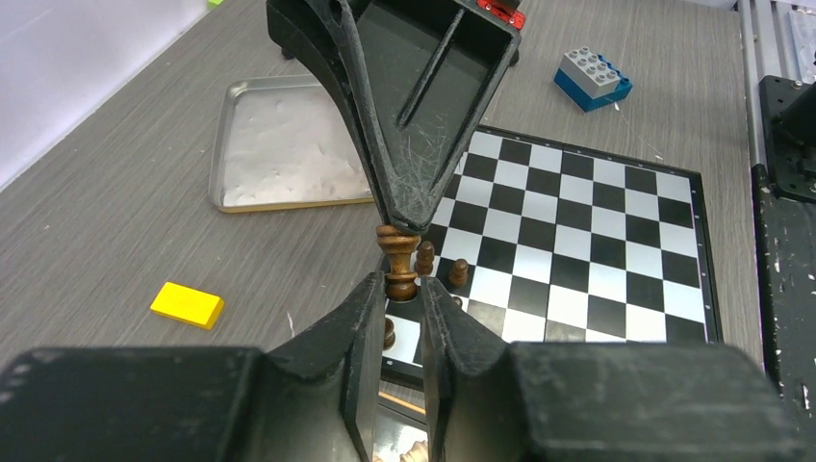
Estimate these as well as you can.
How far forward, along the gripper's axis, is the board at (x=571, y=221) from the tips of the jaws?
17.4 cm

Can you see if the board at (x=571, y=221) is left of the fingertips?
no

